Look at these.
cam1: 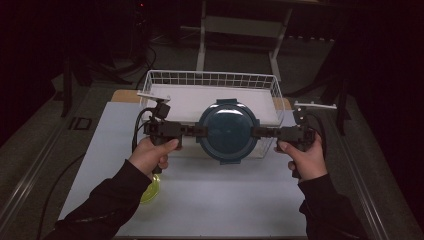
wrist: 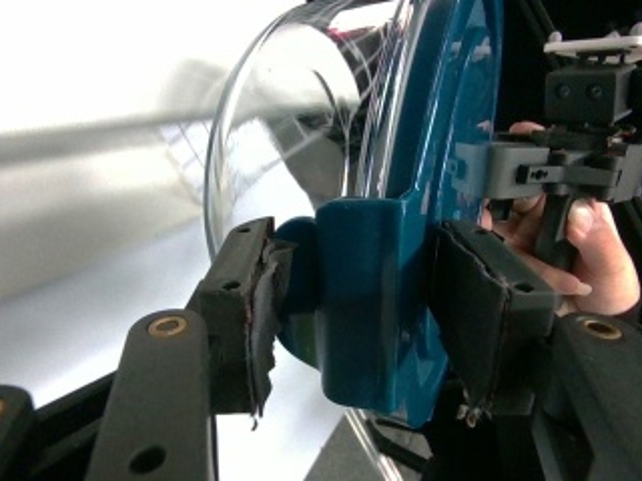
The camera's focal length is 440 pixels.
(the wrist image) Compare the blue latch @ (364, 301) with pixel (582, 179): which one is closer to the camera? The blue latch @ (364, 301)
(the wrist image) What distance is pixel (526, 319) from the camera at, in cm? 7 centimeters
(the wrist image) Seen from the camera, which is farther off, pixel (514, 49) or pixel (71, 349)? Pixel (514, 49)
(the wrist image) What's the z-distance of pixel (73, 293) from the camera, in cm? 30 centimeters
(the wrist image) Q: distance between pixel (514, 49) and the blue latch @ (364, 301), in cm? 107 centimeters
